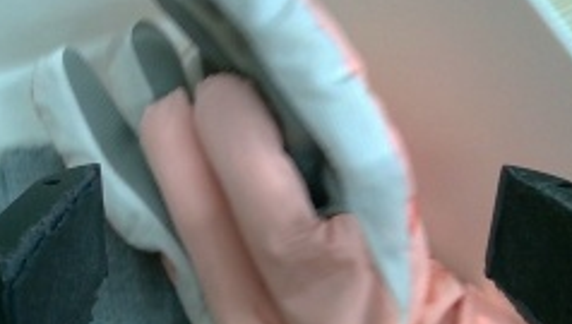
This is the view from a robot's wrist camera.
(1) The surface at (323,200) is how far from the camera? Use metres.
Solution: ~0.156 metres
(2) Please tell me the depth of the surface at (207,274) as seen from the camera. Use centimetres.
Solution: ~16.9 centimetres
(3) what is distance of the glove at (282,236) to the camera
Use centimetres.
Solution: ~15.3 centimetres
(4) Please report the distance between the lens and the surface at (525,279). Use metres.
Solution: ~0.091 metres
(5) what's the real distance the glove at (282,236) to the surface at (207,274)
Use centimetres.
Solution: ~3.3 centimetres
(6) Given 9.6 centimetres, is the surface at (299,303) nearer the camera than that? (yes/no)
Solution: no
